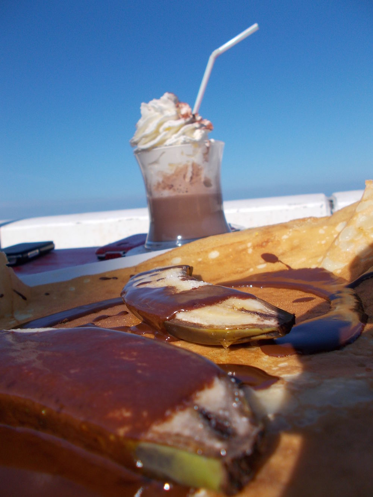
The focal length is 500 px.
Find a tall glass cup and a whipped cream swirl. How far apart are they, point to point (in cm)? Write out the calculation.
Tall glass cup: at (182, 192), depth ≈ 48.4 cm
Whipped cream swirl: at (168, 123), depth ≈ 47.5 cm
Offset across the image ≈ 6.6 cm
Depth offset = 48.4 − 47.5 = 0.9 cm
Total distance = √(offset across the image² + depth offset²) = √(6.6² + 0.9²) = 6.7 cm
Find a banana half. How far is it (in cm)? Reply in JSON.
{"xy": [202, 308], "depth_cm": 24.2}
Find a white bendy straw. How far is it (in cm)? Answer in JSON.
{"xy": [213, 60], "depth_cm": 48.6}
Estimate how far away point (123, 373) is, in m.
0.199
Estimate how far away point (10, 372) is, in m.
0.207
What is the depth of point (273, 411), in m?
0.203
